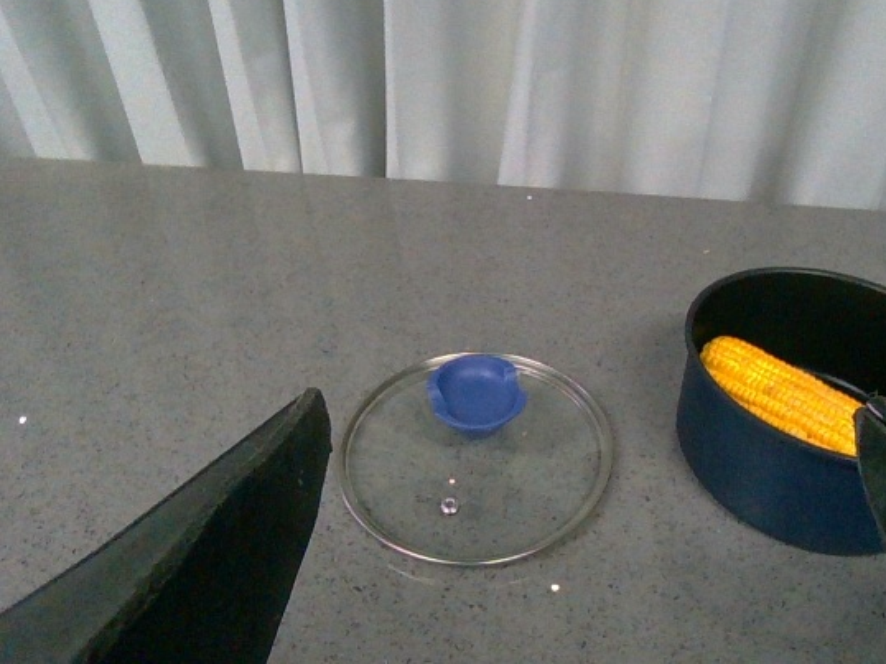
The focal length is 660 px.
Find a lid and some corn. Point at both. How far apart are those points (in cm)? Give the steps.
Lid: at (452, 498), depth ≈ 37.9 cm
Corn: at (774, 391), depth ≈ 38.6 cm
Difference in the image plane ≈ 19.8 cm
Depth difference = 38.6 - 37.9 = 0.7 cm
Distance = sqrt(difference in the image plane^2 + depth difference^2) = sqrt(19.8^2 + 0.7^2) = 19.8 cm
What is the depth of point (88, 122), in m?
0.77
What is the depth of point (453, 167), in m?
0.75
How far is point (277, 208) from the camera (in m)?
0.70
